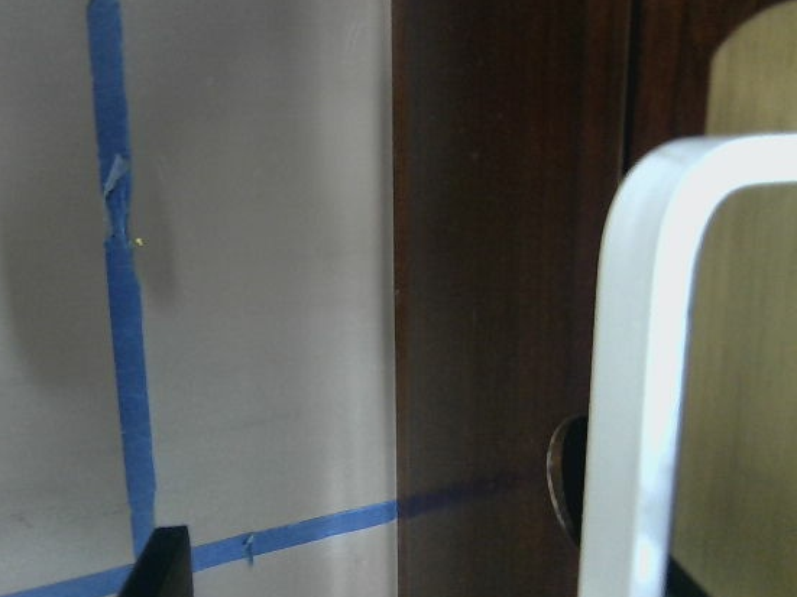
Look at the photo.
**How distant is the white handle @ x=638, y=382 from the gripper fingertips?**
around 3.0 inches

